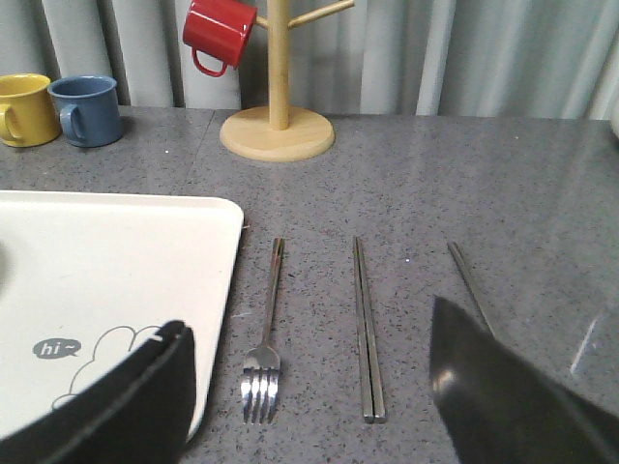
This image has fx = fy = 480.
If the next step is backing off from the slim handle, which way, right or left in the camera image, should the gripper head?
left

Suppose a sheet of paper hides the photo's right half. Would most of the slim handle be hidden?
yes

